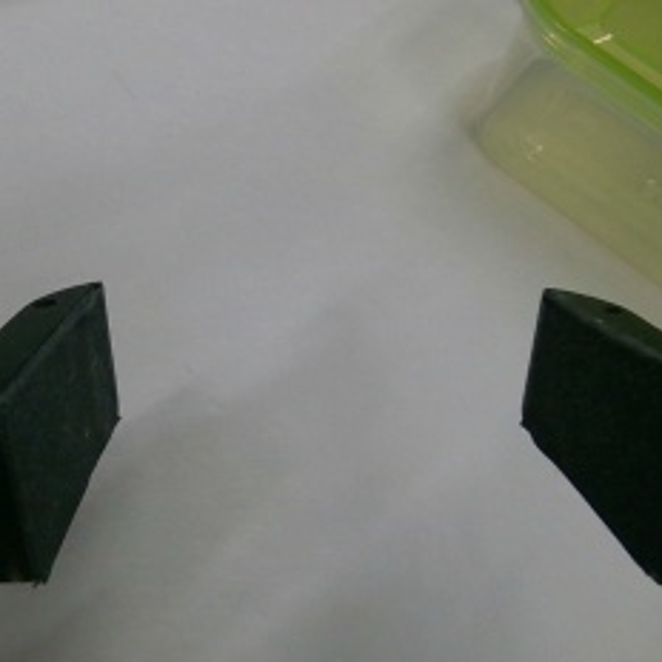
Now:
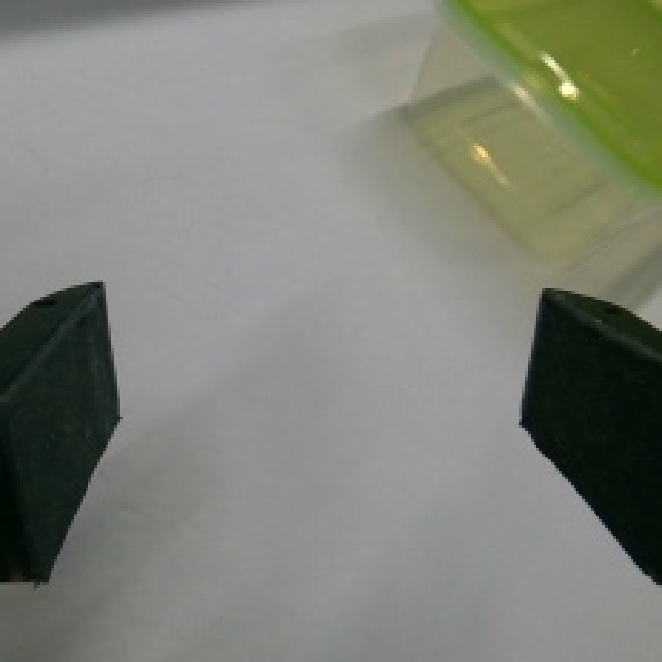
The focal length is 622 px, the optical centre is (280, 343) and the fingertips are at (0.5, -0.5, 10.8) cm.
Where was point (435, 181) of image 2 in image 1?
[505, 188]
